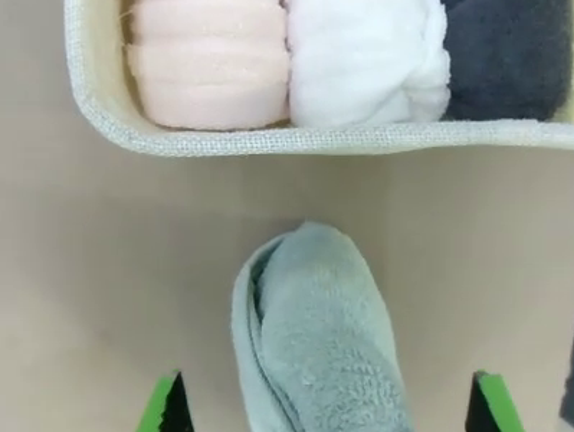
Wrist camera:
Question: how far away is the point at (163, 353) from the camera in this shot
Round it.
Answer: 33 cm

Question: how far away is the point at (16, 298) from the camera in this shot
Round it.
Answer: 32 cm

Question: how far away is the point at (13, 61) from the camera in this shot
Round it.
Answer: 28 cm

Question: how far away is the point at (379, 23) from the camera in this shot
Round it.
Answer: 21 cm

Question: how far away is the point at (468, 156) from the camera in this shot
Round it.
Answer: 30 cm

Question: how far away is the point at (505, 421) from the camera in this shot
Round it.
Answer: 11 cm

